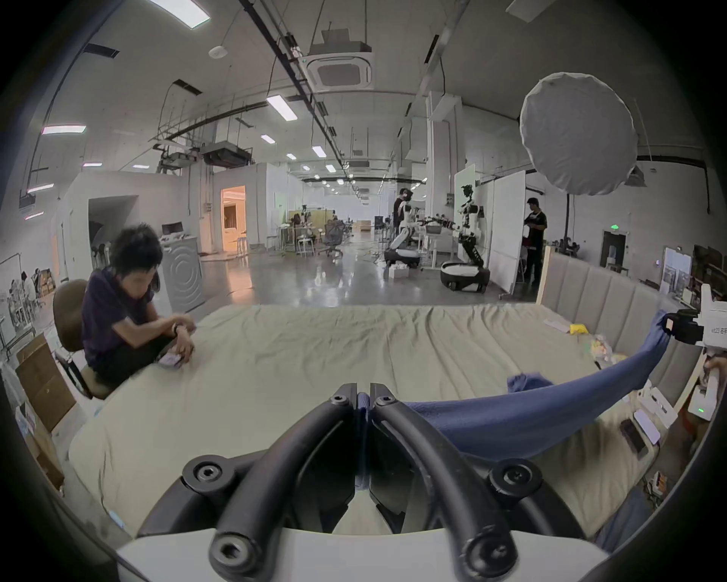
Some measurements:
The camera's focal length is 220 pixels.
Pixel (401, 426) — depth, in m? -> 0.07 metres
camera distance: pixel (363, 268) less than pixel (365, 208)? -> yes
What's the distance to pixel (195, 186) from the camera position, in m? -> 5.02 metres
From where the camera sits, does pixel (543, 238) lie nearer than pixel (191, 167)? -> yes
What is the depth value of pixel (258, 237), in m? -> 6.38 metres
